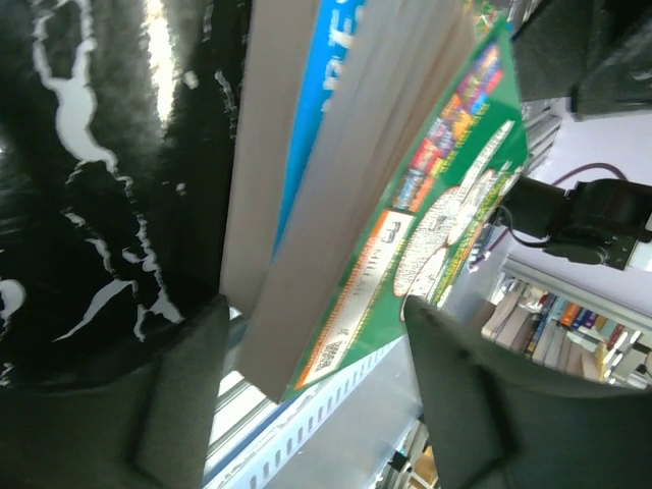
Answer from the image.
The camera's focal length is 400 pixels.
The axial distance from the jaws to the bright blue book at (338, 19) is 0.030 meters.
